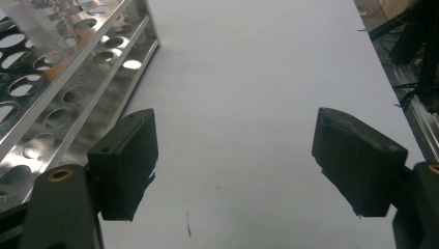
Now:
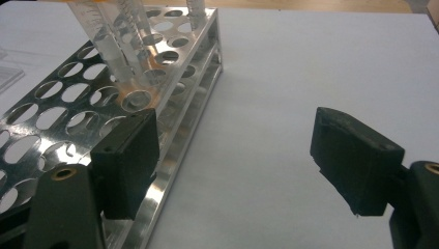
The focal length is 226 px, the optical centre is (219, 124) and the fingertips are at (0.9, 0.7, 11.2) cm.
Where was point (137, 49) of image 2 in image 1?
[56, 19]
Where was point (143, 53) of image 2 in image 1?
[61, 21]
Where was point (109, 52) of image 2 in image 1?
[26, 23]
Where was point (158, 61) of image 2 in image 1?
[77, 28]
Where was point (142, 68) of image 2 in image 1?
[59, 34]
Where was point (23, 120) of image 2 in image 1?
out of view
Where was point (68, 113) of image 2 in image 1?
out of view
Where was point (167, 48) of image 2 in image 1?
[87, 16]
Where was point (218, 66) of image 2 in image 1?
[155, 41]
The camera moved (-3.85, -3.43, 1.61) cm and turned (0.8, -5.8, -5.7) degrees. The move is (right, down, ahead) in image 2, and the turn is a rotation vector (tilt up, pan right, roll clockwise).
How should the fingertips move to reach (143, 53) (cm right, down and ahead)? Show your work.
In image 1: (61, 21)
Lens distortion: small
With the camera's turn undone = (61, 21) rotated by (-0.8, 5.8, 5.7) degrees = (104, 18)
Parallax in x = 104 - 143 = -39 px
Pixels from centre = 104 - 219 = -115 px
Depth = (focal length * move right - pixels from centre * move ahead) / parallax = (226 * (-3.85) - (-115) * 1.61) / (-39) = (-870.1 - (-185.15)) / (-39) = -684.95 / (-39) = 17.6 cm
Right of the camera = (x - centre x) * depth / focal length = (143 - 219) * 17.6 / 226 = -5.9 cm
Down from the camera = (y - centre y) * depth / focal length = (53 - 124) * 17.6 / 226 = -5.5 cm
Offset = (right, down, depth) - fingertips = (-5.9, -5.5, 17.6) - (0.9, 0.7, 11.2) = (-6.8, -6.2, 6.4) cm
Would closing now pinch that exact spot? no
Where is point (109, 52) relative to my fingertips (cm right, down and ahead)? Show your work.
In image 1: (26, 23)
Lens distortion: small
With the camera's turn undone = (26, 23) rotated by (-0.8, 5.8, 5.7) degrees = (73, 18)
Parallax in x = 73 - 109 = -36 px
Pixels from centre = 73 - 219 = -146 px
Depth = (focal length * move right - pixels from centre * move ahead) / parallax = (226 * (-3.85) - (-146) * 1.61) / (-36) = (-870.1 - (-235.06)) / (-36) = -635.04 / (-36) = 17.6 cm
Right of the camera = (x - centre x) * depth / focal length = (109 - 219) * 17.6 / 226 = -8.6 cm
Down from the camera = (y - centre y) * depth / focal length = (52 - 124) * 17.6 / 226 = -5.6 cm
Offset = (right, down, depth) - fingertips = (-8.6, -5.6, 17.6) - (0.9, 0.7, 11.2) = (-9.5, -6.3, 6.4) cm
Would closing now pinch that exact spot? no
